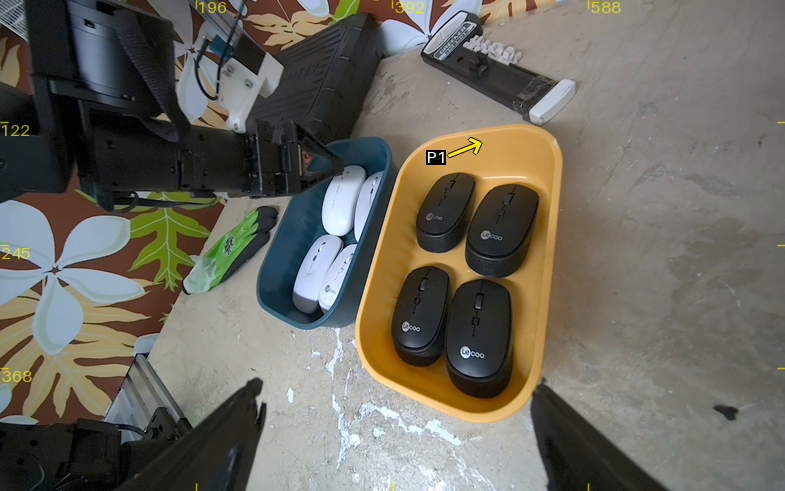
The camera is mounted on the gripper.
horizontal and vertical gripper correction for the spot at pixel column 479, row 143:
4 inches to the right; 2 inches up
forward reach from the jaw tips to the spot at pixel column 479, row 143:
10 inches
